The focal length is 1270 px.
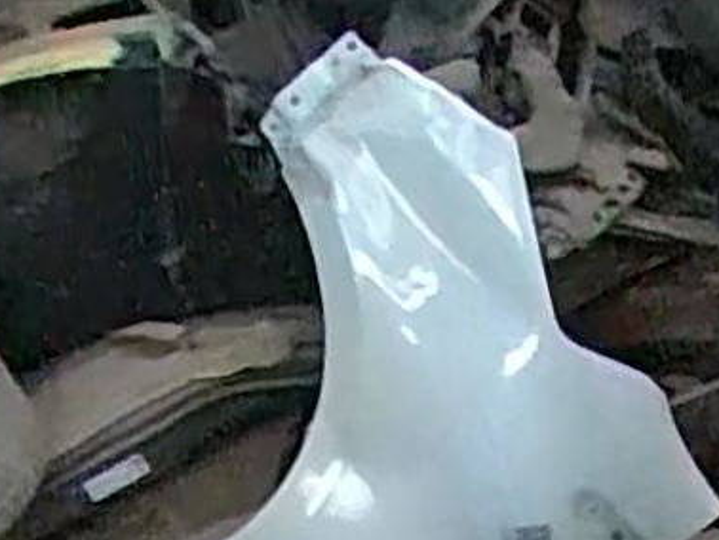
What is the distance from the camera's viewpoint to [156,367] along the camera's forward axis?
1963 millimetres

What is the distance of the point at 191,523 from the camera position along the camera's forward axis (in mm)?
2064

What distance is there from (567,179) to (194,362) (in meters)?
0.615

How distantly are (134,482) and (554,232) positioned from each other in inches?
31.06

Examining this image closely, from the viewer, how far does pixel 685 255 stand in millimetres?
2221

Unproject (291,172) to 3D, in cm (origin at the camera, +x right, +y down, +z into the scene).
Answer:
(-9.3, -13.5, 175.6)

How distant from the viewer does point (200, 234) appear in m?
1.892

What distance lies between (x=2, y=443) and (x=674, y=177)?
42.55 inches

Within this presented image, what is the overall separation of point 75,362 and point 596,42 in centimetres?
105.3

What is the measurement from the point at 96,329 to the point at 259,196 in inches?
18.37

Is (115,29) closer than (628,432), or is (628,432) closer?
(628,432)

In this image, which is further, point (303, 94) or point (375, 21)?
point (375, 21)

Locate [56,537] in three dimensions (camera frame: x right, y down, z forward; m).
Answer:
(-0.497, 0.438, 2.053)

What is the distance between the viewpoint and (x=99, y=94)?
1779 mm

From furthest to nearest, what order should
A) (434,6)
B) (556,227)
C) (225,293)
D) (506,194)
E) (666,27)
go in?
(434,6) → (666,27) → (225,293) → (556,227) → (506,194)

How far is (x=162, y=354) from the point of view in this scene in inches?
77.77

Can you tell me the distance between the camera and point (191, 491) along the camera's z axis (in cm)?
203.0

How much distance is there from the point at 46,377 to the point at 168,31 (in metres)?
0.615

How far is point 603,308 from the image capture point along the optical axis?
231.1cm

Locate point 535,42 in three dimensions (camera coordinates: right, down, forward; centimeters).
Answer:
(31.8, -41.0, 231.0)

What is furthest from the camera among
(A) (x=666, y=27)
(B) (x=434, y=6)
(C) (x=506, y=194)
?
(B) (x=434, y=6)

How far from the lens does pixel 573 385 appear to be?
5.471 feet

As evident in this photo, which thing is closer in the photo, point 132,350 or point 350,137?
point 350,137
